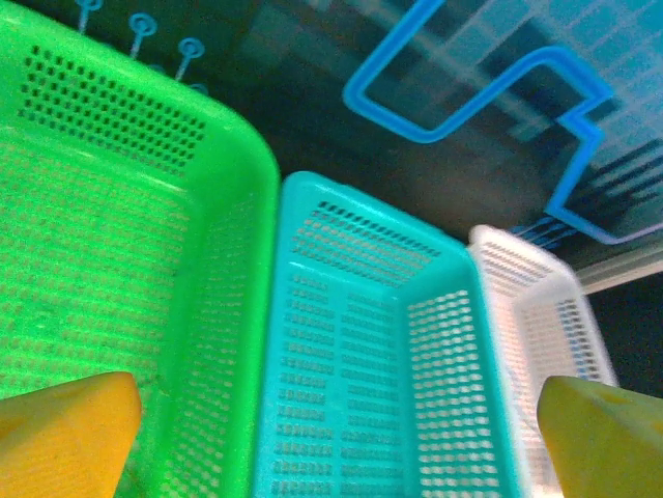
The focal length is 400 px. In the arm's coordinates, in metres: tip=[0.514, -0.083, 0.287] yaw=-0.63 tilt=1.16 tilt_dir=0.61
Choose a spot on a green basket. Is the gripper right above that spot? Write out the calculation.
Green basket: pixel (139, 187)
Spot straight below the gripper: (104, 466)
Gap right in the image ≈ -0.038 m, ignoring height (the point only appears right of the landing spot because of the viewpoint)
Gap up in the image ≈ 0.226 m
Image right, in the arm's axes = (cos(yaw), sin(yaw)) = (cos(-0.63), sin(-0.63)) = (0.808, -0.589)
Image up, in the arm's axes = (-sin(yaw), cos(yaw)) = (0.589, 0.808)
Move = gap right × image right + gap up × image up = -0.038 × (0.808, -0.589) + 0.226 × (0.589, 0.808) = (0.102, 0.205) m
Target = tip + move = (0.514, -0.083) + (0.102, 0.205) = (0.616, 0.122) m
Length of the move = √(0.102² + 0.205²) = 0.229 m
Lined up (within 0.02 m)? 0.229 ≥ 0.02, so no
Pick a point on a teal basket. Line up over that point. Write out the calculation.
Teal basket: pixel (383, 399)
Spot straight below the gripper: (104, 466)
Gap right in the image ≈ 0.257 m
Gap up in the image ≈ 0.080 m
Image right, in the arm's axes = (cos(yaw), sin(yaw)) = (cos(-0.63), sin(-0.63)) = (0.808, -0.589)
Image up, in the arm's axes = (-sin(yaw), cos(yaw)) = (0.589, 0.808)
Move = gap right × image right + gap up × image up = 0.257 × (0.808, -0.589) + 0.080 × (0.589, 0.808) = (0.255, -0.087) m
Target = tip + move = (0.514, -0.083) + (0.255, -0.087) = (0.769, -0.170) m
Length of the move = √(0.255² + (-0.087)²) = 0.269 m
Already lined up (within 0.02 m)? 0.269 ≥ 0.02, so no
